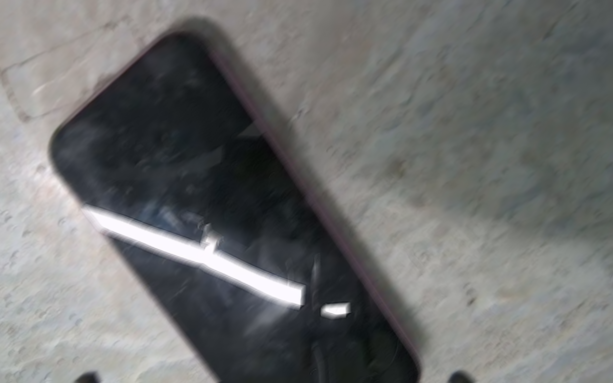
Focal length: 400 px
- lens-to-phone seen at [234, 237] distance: 0.14 meters
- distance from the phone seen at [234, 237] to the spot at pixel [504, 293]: 0.10 meters
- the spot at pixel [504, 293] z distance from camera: 0.15 meters
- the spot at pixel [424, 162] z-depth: 0.14 meters
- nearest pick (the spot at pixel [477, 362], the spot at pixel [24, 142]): the spot at pixel [24, 142]
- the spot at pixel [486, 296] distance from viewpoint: 0.15 meters
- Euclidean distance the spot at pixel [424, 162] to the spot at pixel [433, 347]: 0.07 meters
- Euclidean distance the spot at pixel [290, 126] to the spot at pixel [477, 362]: 0.11 meters
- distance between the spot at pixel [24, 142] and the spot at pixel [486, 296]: 0.18 meters
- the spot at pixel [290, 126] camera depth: 0.13 meters
